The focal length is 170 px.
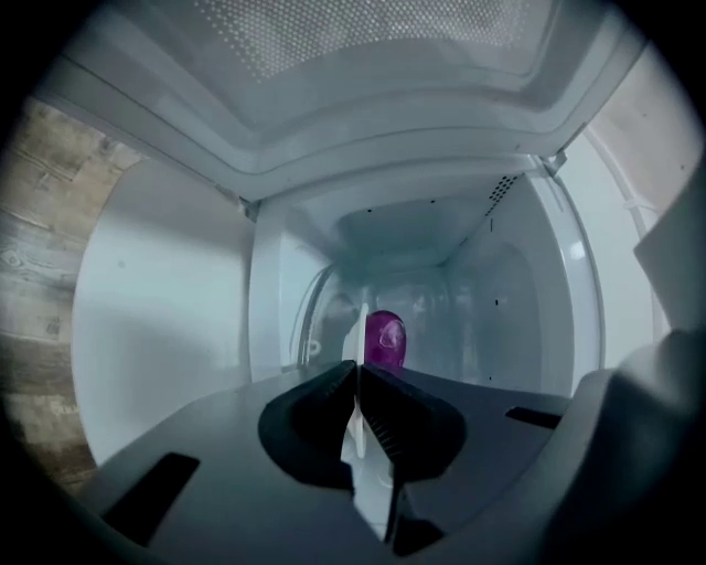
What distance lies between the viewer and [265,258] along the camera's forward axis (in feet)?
0.353

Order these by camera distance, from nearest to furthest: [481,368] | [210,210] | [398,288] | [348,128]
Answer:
[348,128] → [210,210] → [481,368] → [398,288]

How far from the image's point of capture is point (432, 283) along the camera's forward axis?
330 mm

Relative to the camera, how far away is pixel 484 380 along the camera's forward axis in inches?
7.67

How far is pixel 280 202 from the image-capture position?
0.367 ft

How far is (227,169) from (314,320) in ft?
0.411

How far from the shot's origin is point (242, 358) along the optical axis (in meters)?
0.102

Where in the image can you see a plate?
(361,330)

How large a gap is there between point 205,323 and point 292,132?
0.120 metres

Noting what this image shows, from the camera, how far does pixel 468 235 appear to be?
191 mm

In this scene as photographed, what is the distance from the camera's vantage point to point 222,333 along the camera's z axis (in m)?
0.092

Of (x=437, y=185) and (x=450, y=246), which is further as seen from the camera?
(x=450, y=246)

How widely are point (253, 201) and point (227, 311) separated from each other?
0.274ft

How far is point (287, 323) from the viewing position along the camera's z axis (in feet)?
0.348

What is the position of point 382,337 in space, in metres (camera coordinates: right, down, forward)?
(0.023, 0.046, 0.135)

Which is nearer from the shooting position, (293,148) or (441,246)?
(293,148)

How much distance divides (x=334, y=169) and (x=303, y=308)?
0.099 metres

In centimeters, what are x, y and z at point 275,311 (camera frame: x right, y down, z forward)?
(-5.1, 1.9, 10.2)
